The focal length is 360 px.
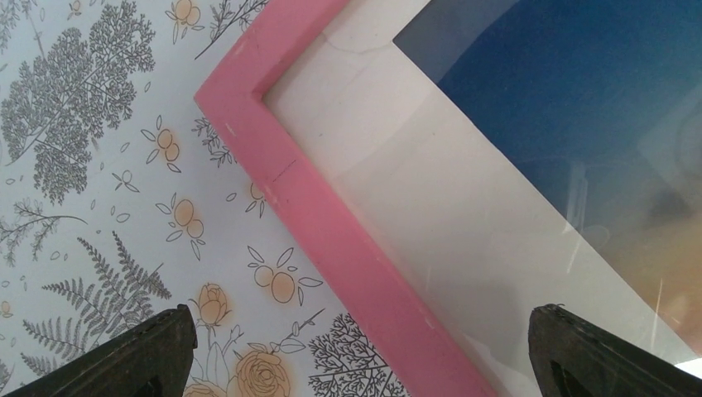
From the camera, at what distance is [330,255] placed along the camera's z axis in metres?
0.132

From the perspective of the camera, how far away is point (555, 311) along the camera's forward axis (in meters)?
0.083

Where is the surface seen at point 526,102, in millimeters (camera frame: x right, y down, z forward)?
(56, -31, 114)

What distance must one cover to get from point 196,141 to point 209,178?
0.72 inches

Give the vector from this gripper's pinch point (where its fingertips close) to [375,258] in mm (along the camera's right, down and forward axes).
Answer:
(6, -13, 32)

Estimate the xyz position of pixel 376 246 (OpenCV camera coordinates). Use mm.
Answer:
(9, 18, 130)

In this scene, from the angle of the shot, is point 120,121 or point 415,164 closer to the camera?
point 415,164

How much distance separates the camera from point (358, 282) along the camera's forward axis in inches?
5.08

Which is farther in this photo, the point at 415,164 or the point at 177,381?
the point at 415,164

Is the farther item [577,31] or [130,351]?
[577,31]

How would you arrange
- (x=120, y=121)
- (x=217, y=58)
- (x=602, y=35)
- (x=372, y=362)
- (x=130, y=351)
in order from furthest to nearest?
(x=120, y=121), (x=217, y=58), (x=372, y=362), (x=602, y=35), (x=130, y=351)

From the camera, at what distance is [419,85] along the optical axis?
5.01 inches

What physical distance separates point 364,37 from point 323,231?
0.075 m

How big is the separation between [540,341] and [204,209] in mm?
140

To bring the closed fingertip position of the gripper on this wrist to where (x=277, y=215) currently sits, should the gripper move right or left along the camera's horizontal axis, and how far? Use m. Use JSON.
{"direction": "left", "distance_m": 0.031}

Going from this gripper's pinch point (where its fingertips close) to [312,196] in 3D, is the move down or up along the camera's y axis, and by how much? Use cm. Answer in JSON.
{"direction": "up", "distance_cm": 3.5}

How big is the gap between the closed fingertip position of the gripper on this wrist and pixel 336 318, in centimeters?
4.7

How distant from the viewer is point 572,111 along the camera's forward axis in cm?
11.0

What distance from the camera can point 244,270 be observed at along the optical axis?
155 mm

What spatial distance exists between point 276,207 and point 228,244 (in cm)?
3.6

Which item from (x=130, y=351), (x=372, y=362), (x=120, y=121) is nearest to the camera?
(x=130, y=351)

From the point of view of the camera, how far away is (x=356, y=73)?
13.6cm

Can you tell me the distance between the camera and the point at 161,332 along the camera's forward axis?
80mm

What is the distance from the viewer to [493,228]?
0.390 feet

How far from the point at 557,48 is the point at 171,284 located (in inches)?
7.25

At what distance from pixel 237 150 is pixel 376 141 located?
56 mm

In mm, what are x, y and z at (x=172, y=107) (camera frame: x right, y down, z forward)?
(-85, -42, 169)
